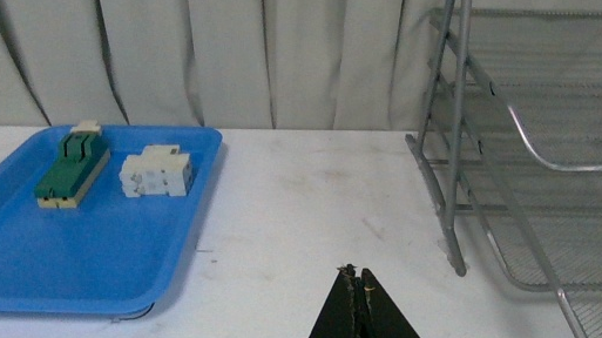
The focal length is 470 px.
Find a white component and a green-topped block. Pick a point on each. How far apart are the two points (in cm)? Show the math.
White component: pixel (156, 170), depth ≈ 55.1 cm
Green-topped block: pixel (73, 168), depth ≈ 57.3 cm
Difference across the image ≈ 11.0 cm
Depth difference = 57.3 − 55.1 = 2.2 cm
Total distance = √(difference across the image² + depth difference²) = √(11.0² + 2.2²) = 11.2 cm
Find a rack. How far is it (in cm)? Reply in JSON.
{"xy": [455, 127], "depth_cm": 46.7}
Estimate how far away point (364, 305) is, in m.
0.084
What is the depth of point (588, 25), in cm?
60.7
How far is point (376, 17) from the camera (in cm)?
59.1
